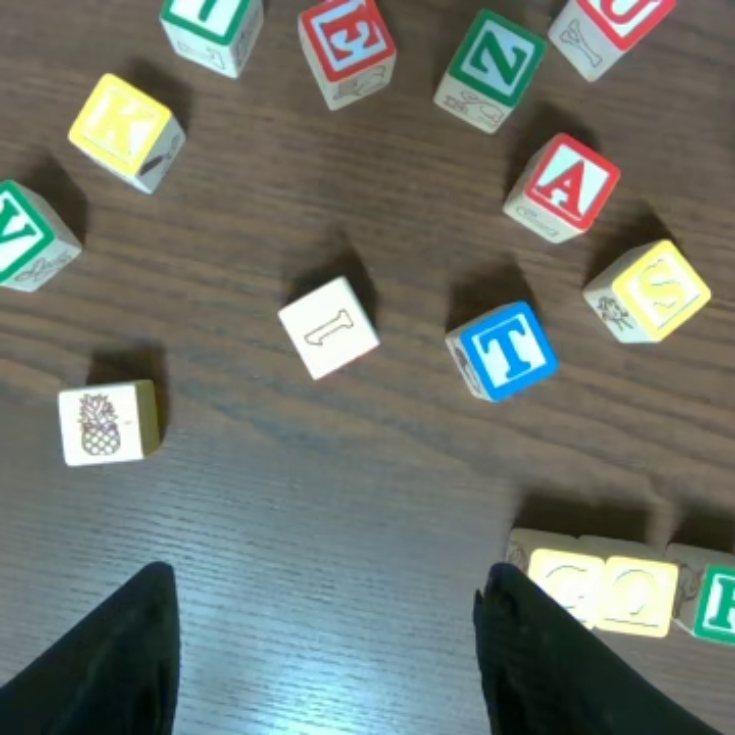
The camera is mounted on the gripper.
<question>If a divider is placed between the pineapple-faced cube at column 107, row 411 and the red-lettered cube at column 566, row 184, on which side of it in the image does the red-lettered cube at column 566, row 184 end up, left or right?</question>
<answer>right</answer>
<question>Would a rightward sideways sweep of the gripper, in the camera's view, be the direction that could clip the yellow-faced cube at column 648, row 295?</question>
<answer>yes</answer>
<question>If you read the image row by row starting at the bottom edge, which of the red-lettered cube at column 566, row 184 or the pineapple-faced cube at column 107, row 411 comes up first?</question>
<answer>the pineapple-faced cube</answer>
<question>Suppose the yellow-faced cube at column 648, row 295 gets packed so it sits right over the pineapple-faced cube at column 107, row 411. In the photo, does the yellow-faced cube at column 648, row 295 move right or left?</question>
<answer>left</answer>
